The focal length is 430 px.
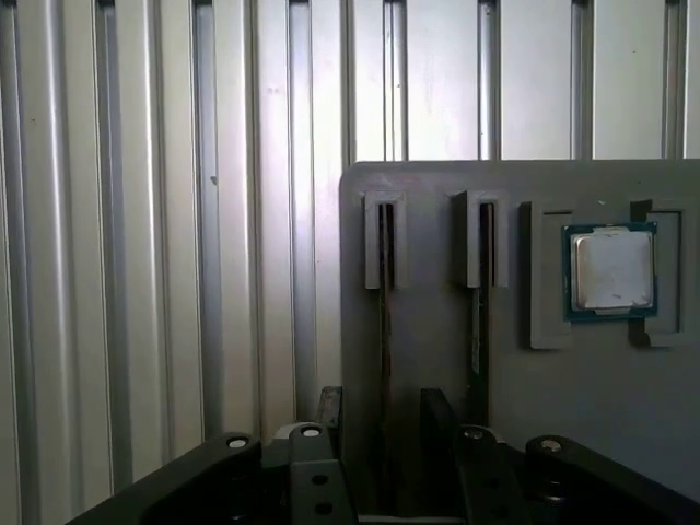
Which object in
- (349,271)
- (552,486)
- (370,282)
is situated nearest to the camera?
(552,486)

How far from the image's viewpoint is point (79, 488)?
0.182 meters

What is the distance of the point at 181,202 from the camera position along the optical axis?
0.588 ft

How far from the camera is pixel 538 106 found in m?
0.179

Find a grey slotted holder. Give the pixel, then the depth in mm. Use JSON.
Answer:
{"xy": [428, 339], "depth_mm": 175}

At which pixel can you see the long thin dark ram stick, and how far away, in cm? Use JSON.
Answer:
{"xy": [386, 273], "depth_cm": 15.4}

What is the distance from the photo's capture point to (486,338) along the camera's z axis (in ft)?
0.546

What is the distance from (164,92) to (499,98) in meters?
0.139

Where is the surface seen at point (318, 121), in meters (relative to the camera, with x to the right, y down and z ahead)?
(-0.013, -0.060, 0.178)

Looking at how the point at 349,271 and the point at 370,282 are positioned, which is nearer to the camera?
the point at 370,282

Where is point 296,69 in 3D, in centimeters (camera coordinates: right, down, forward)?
(-2.2, -8.2, 17.8)

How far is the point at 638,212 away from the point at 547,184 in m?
0.037

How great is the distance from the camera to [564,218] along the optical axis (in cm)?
16.7

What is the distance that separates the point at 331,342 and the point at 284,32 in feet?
0.426

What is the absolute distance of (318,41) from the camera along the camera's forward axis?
17.7cm

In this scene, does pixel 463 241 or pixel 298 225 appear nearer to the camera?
pixel 463 241

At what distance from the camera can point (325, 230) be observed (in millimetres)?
179

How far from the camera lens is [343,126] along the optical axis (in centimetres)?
17.8

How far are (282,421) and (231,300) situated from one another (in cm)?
5.6
